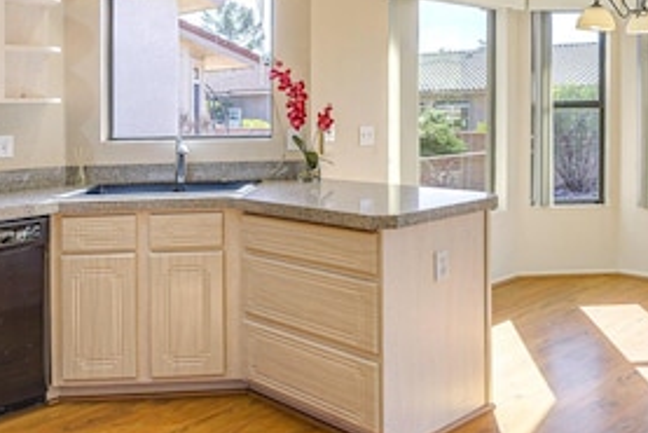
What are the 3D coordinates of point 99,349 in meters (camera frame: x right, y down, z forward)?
(-0.99, 0.58, 3.48)

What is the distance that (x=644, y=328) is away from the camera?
13.2ft

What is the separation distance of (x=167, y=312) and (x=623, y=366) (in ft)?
7.44

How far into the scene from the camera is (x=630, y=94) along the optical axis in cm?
488

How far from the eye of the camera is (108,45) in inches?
155

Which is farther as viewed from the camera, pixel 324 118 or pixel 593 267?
pixel 593 267

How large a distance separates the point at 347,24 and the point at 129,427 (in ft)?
7.60

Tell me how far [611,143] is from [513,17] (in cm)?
124

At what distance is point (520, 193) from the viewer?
518cm

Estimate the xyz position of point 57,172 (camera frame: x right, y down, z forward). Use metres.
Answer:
(-1.38, -0.27, 3.96)

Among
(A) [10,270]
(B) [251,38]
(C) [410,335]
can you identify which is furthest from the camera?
(B) [251,38]

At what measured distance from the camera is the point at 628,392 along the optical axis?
126 inches

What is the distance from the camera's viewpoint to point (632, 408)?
3044 millimetres

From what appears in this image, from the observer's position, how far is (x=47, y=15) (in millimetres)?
3833

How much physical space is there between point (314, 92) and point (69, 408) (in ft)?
6.25

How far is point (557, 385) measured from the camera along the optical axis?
132 inches

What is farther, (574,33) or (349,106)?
(574,33)

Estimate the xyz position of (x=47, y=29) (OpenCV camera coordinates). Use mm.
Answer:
(-1437, -1014, 3838)

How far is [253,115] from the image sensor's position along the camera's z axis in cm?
396

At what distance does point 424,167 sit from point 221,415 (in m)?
2.21

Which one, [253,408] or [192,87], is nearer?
[253,408]

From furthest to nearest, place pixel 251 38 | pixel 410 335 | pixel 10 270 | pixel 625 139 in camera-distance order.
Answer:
pixel 625 139, pixel 251 38, pixel 10 270, pixel 410 335

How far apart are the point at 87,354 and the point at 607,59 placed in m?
3.95
